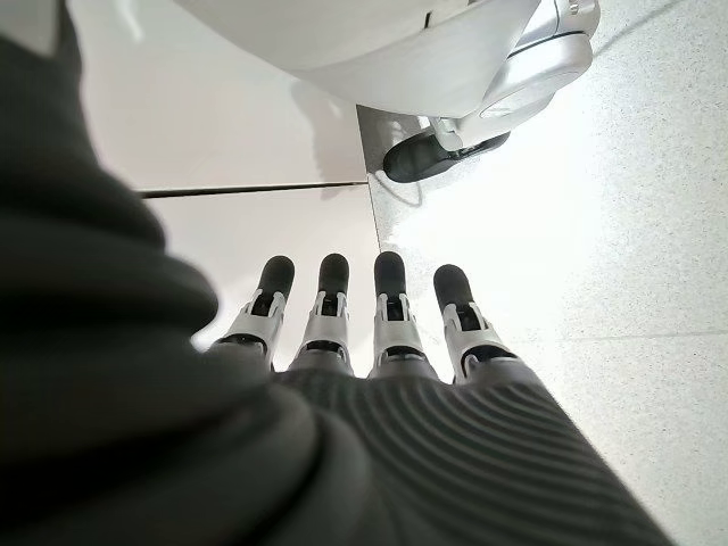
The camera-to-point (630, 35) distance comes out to 17 inches.
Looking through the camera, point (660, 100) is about 17 inches away.
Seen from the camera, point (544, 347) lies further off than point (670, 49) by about 6 inches.
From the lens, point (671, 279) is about 19 inches away.
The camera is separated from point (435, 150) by 20 inches.
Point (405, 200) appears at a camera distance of 23 inches.
